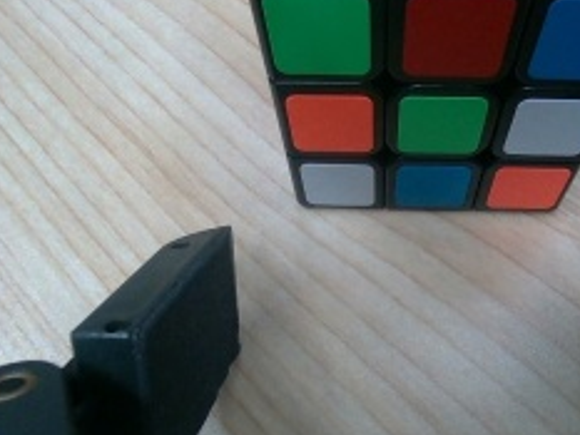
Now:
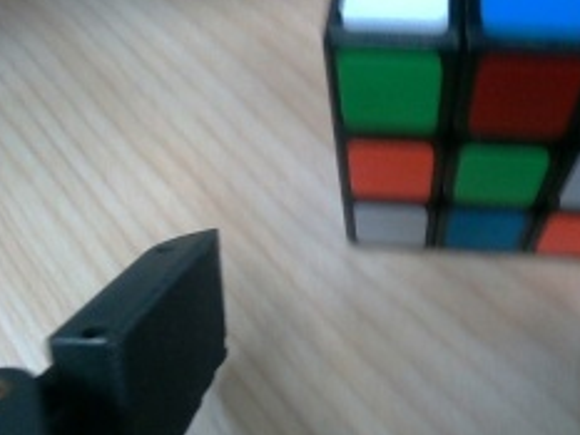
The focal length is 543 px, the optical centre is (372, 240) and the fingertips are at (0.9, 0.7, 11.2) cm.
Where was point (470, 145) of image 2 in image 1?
[407, 92]
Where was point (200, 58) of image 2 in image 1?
[142, 25]
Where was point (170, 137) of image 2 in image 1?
[114, 107]
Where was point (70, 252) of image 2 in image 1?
[13, 226]
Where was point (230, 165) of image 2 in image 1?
[176, 132]
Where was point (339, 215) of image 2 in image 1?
[287, 176]
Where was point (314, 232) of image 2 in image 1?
[264, 196]
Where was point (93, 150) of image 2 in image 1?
[33, 122]
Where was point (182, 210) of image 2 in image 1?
[129, 178]
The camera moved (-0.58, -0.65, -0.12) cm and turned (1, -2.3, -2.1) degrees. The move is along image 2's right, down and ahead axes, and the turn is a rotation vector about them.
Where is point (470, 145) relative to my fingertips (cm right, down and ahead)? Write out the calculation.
Same point in image 1: (407, 92)
Lens distortion: small
With the camera's turn undone = (407, 92) rotated by (-1, 2.3, 2.1) degrees = (434, 103)
Shift in y = 103 - 145 = -42 px
Pixels from centre = 103 - 240 = -137 px
Depth = (focal length * move down - pixels from centre * move ahead) / shift = (543 * (-0.65) - (-137) * (-0.12)) / (-42) = (-352.95 - 16.44) / (-42) = -369.39 / (-42) = 8.8 cm
Right of the camera = (x - centre x) * depth / focal length = (470 - 372) * 8.8 / 543 = 1.6 cm
Down from the camera = (y - centre y) * depth / focal length = (145 - 240) * 8.8 / 543 = -1.5 cm
From the fingertips = (right, down, depth) - fingertips = (1.6, -1.5, 8.8) - (0.9, 0.7, 11.2) = (0.7, -2.2, -2.4) cm
Would closing now pinch that exact spot? no
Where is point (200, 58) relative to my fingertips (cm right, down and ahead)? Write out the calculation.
Same point in image 1: (142, 25)
Lens distortion: small
With the camera's turn undone = (142, 25) rotated by (-1, 2.3, 2.1) degrees = (176, 31)
Shift in y = 31 - 58 = -27 px
Pixels from centre = 31 - 240 = -209 px
Depth = (focal length * move down - pixels from centre * move ahead) / shift = (543 * (-0.65) - (-209) * (-0.12)) / (-27) = (-352.95 - 25.08) / (-27) = -378.03 / (-27) = 14.0 cm
Right of the camera = (x - centre x) * depth / focal length = (200 - 372) * 14.0 / 543 = -4.4 cm
Down from the camera = (y - centre y) * depth / focal length = (58 - 240) * 14.0 / 543 = -4.7 cm
From the fingertips = (right, down, depth) - fingertips = (-4.4, -4.7, 14.0) - (0.9, 0.7, 11.2) = (-5.3, -5.4, 2.8) cm
Would closing now pinch that exact spot? no
